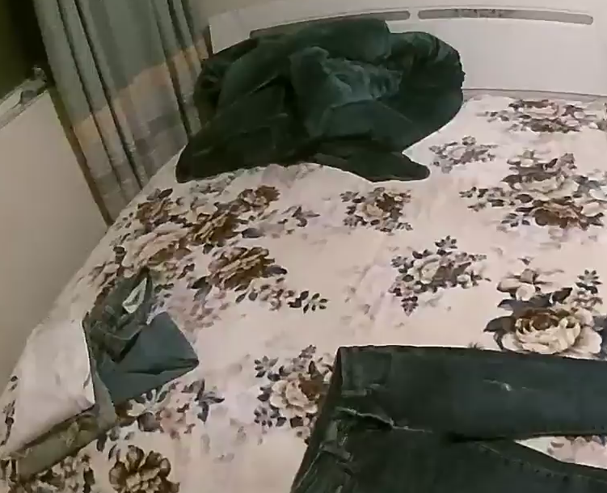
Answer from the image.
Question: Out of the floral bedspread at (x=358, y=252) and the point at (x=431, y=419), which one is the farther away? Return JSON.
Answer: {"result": "floral bedspread at (x=358, y=252)"}

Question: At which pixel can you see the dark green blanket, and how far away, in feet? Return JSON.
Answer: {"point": [318, 99], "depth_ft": 5.1}

